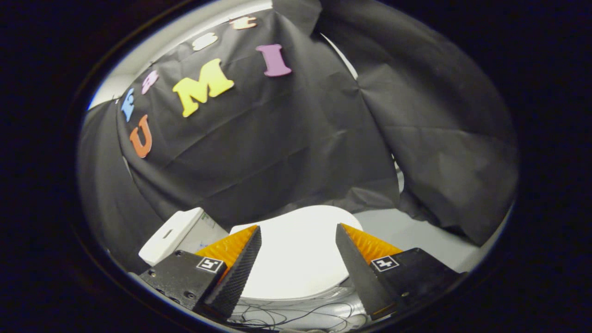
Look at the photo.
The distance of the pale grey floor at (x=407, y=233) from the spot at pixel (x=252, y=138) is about 1077mm.
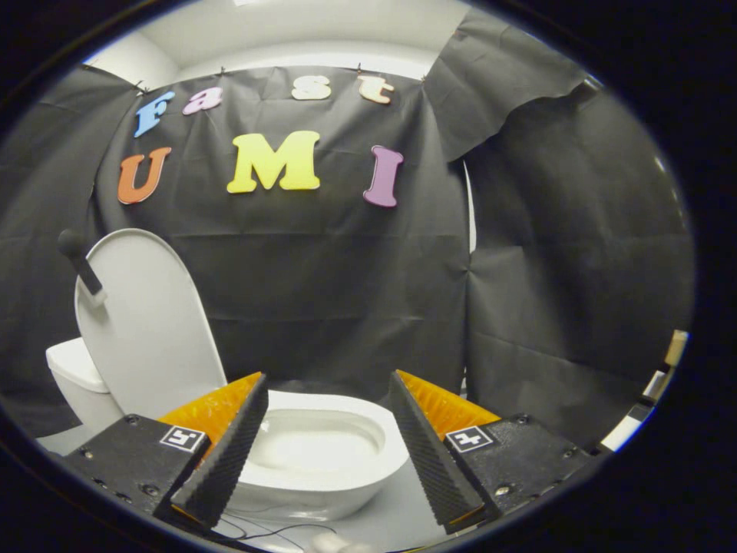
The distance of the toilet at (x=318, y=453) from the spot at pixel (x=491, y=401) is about 681mm.
